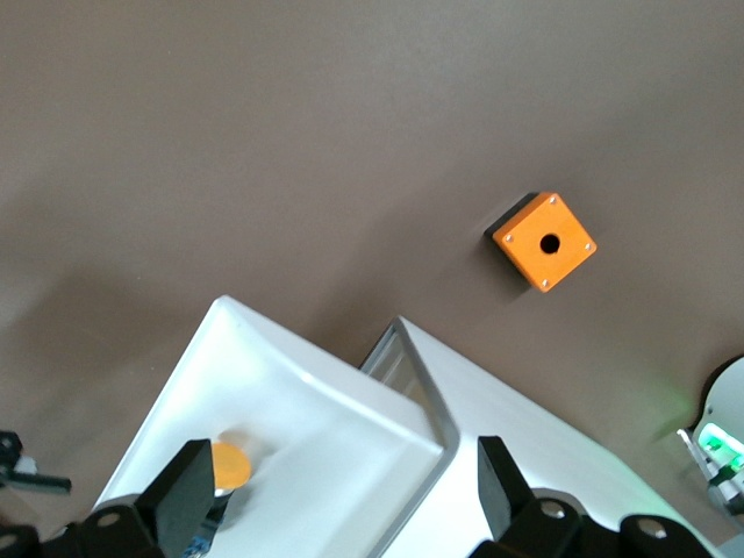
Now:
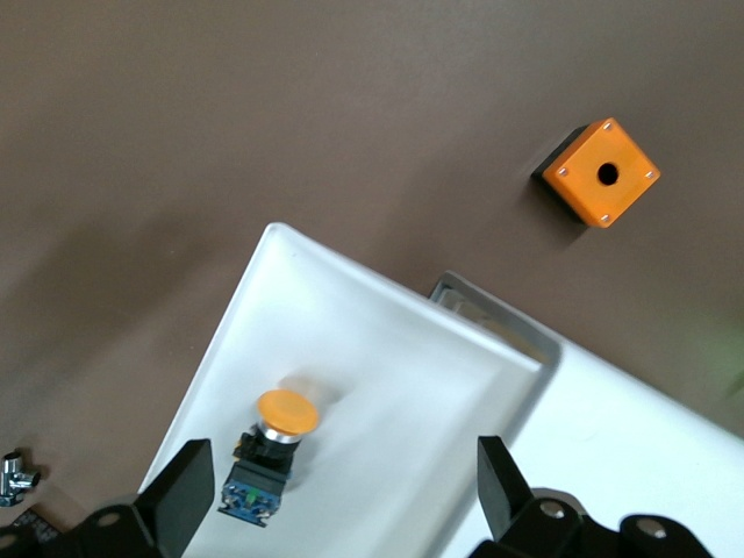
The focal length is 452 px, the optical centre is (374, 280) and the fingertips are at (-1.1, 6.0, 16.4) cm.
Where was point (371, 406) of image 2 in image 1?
[302, 459]
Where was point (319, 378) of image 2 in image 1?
[256, 432]
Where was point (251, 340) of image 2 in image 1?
[195, 397]
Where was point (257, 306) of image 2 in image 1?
[202, 369]
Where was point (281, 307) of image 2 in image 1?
[224, 370]
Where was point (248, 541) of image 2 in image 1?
out of view
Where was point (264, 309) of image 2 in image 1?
[208, 371]
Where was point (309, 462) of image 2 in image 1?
[243, 505]
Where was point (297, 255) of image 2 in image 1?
[241, 325]
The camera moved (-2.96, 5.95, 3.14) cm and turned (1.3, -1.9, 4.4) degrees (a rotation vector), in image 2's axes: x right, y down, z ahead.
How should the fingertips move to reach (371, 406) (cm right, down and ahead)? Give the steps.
Same point in image 1: (302, 459)
Lens distortion: small
With the camera's turn undone = (302, 459) rotated by (-1.3, 1.9, -4.4) degrees = (331, 475)
Disparity in y = 475 − 406 = 69 px
Pixels from centre = 475 − 280 = 195 px
Depth = (focal length × move down − pixels from centre × move ahead) / disparity = (452 × 5.95 − 195 × 3.14) / 69 = (2689.4 − 612.3) / 69 = 2077.1 / 69 = 30.1 cm
Right of the camera = (x − centre x) × depth / focal length = (371 − 374) × 30.1 / 452 = -0.2 cm
Down from the camera = (y − centre y) × depth / focal length = (406 − 280) × 30.1 / 452 = 8.4 cm
Offset = (right, down, depth) − fingertips = (-0.2, 8.4, 30.1) − (-1.1, 6.0, 16.4) = (0.9, 2.4, 13.7) cm
Would closing now pinch that exact spot? no
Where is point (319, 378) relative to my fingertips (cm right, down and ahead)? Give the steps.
Same point in image 1: (256, 432)
Lens distortion: small
With the camera's turn undone = (256, 432) rotated by (-1.3, 1.9, -4.4) degrees = (283, 450)
Disparity in y = 450 − 378 = 72 px
Pixels from centre = 450 − 280 = 170 px
Depth = (focal length × move down − pixels from centre × move ahead) / disparity = (452 × 5.95 − 170 × 3.14) / 72 = (2689.4 − 533.8) / 72 = 2155.6 / 72 = 29.9 cm
Right of the camera = (x − centre x) × depth / focal length = (319 − 374) × 29.9 / 452 = -3.6 cm
Down from the camera = (y − centre y) × depth / focal length = (378 − 280) × 29.9 / 452 = 6.5 cm
Offset = (right, down, depth) − fingertips = (-3.6, 6.5, 29.9) − (-1.1, 6.0, 16.4) = (-2.5, 0.5, 13.5) cm
Would closing now pinch that exact spot? no
